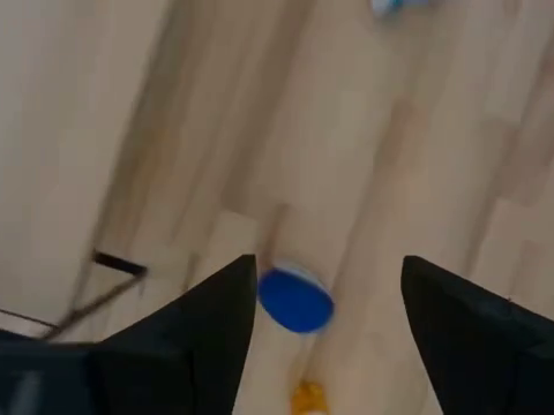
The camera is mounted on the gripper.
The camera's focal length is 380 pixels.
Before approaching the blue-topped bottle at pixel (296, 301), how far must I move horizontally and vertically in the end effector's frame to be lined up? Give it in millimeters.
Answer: left: 15mm, then down: 111mm
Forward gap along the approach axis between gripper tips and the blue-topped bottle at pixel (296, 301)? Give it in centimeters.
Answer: approx. 15.5cm
